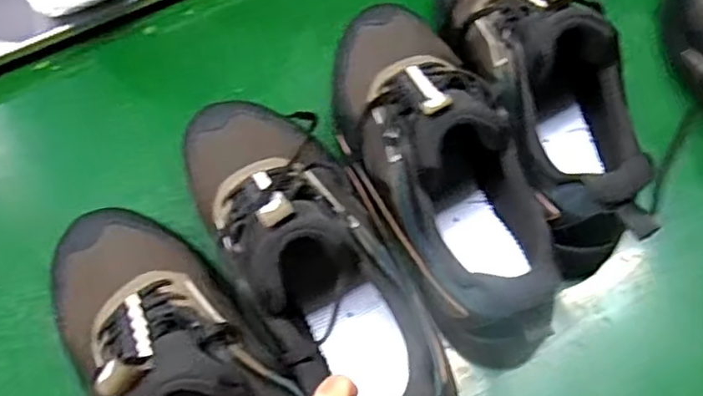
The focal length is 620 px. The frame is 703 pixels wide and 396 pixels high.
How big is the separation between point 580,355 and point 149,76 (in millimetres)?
417

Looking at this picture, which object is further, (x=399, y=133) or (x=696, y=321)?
(x=696, y=321)

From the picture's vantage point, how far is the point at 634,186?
0.355 metres

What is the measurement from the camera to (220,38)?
0.581m

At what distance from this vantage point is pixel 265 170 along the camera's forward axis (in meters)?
0.423

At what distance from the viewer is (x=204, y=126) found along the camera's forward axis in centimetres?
47.3

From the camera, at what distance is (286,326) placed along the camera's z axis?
0.358m

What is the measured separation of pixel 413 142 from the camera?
36.8 cm

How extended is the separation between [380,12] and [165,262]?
248mm

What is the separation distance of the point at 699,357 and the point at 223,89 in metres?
0.438

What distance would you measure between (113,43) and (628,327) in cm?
48.8

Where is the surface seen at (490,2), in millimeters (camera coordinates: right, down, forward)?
(107, -147, 467)

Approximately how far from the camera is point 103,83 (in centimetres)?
55.8

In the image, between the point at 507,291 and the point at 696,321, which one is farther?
the point at 696,321

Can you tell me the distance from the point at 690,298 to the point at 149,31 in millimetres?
504

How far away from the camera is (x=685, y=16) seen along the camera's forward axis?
1.647 feet

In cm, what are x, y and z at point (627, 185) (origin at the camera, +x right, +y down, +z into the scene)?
(16.7, -0.7, 35.6)

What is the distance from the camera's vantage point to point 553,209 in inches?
15.44

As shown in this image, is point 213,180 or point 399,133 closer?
point 399,133

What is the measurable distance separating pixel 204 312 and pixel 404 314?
116 mm

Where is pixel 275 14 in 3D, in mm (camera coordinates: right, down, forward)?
(-64, -164, 586)
